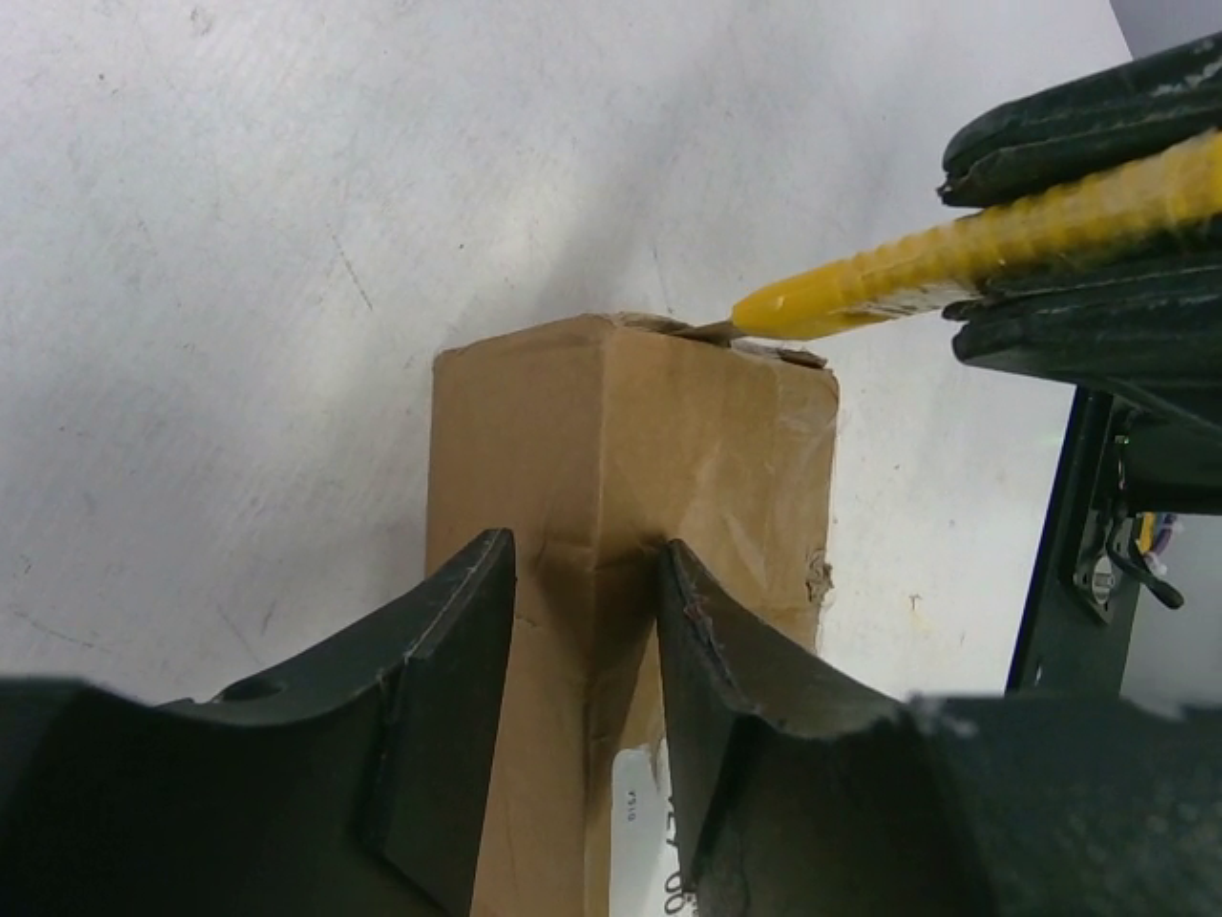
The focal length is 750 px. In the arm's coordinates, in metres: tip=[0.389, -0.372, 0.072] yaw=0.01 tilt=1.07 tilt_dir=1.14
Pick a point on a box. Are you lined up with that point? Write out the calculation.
Box: at (608, 438)
Where the gripper would land if lowered straight down: (581, 553)
Gap right in the image ≈ -0.006 m (as if seen from straight overhead; perspective puts the point's pixel right of the landing spot)
Gap up in the image ≈ 0.021 m
Image right, in the arm's axes = (cos(yaw), sin(yaw)) = (cos(0.01), sin(0.01)) = (1.000, 0.010)
Image up, in the arm's axes = (-sin(yaw), cos(yaw)) = (-0.010, 1.000)
Move = gap right × image right + gap up × image up = -0.006 × (1.000, 0.010) + 0.021 × (-0.010, 1.000) = (-0.006, 0.021) m
New position = tip + move = (0.389, -0.372) + (-0.006, 0.021) = (0.383, -0.351) m
Length of the move = √((-0.006)² + 0.021²) = 0.022 m
Lined up (within 0.02 m)? 0.022 ≥ 0.02, so no
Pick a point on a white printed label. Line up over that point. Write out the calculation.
White printed label: at (646, 889)
Where the gripper would land if lowered straight down: (581, 553)
Gap right in the image ≈ 0.010 m
Gap up in the image ≈ -0.066 m
Image right, in the arm's axes = (cos(yaw), sin(yaw)) = (cos(0.01), sin(0.01)) = (1.000, 0.010)
Image up, in the arm's axes = (-sin(yaw), cos(yaw)) = (-0.010, 1.000)
Move = gap right × image right + gap up × image up = 0.010 × (1.000, 0.010) + (-0.066) × (-0.010, 1.000) = (0.011, -0.066) m
New position = tip + move = (0.389, -0.372) + (0.011, -0.066) = (0.400, -0.438) m
Length of the move = √(0.011² + (-0.066)²) = 0.067 m
Lined up to begin with (within 0.02 m)? 0.067 ≥ 0.02, so no
